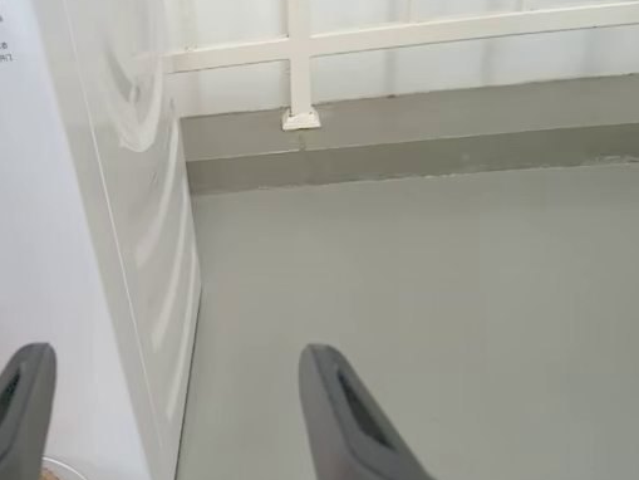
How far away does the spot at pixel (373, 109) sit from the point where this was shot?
1.43 metres

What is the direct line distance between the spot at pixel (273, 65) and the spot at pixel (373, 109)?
0.23 metres

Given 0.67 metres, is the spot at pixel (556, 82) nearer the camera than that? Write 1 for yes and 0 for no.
0

